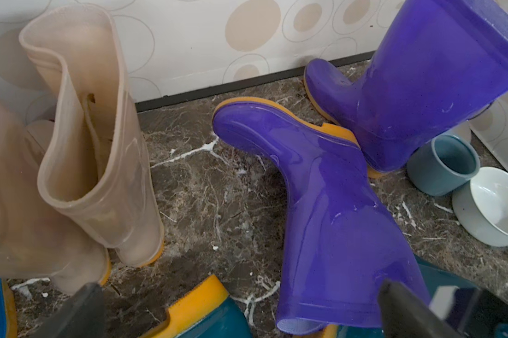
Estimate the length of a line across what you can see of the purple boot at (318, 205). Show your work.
True span ≈ 26.9 cm
Edges: (288, 110), (358, 326)
Span in pixels = sqrt((358 - 288)^2 + (326 - 110)^2) = 227 px
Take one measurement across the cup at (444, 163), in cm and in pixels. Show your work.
True span ≈ 10.3 cm
Edges: (414, 184), (470, 146)
Span in pixels = sqrt((470 - 414)^2 + (184 - 146)^2) = 68 px
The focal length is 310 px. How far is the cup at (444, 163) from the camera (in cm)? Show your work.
Distance = focal length * true span / span in pixels = 310 * 10.3 / 68 = 47.0 cm
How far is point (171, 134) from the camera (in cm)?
50.8
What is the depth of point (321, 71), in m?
0.576
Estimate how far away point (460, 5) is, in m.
0.320
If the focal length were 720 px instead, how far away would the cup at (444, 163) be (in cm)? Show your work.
Distance = focal length * true span / span in pixels = 720 * 10.3 / 68 = 109.1 cm
